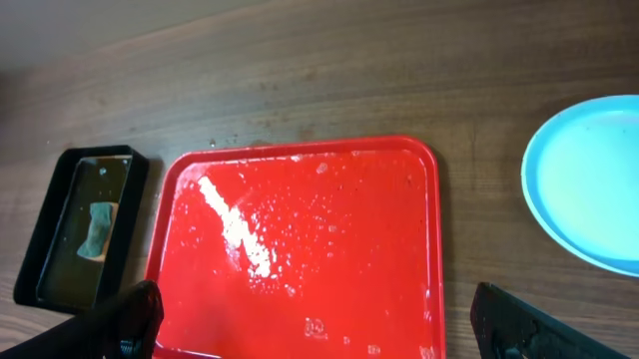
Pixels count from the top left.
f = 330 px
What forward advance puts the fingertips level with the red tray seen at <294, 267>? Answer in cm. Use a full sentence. The axial distance from the jaws to the red tray seen at <294, 267> is 25.6 cm.
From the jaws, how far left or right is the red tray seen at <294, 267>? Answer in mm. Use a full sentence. Measured left/right from the fingertips, the red tray seen at <294, 267> sits 30 mm to the left.
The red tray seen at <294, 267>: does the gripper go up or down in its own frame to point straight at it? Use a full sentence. For pointing at the red tray seen at <294, 267>, the required vertical shift in the tool frame is down.
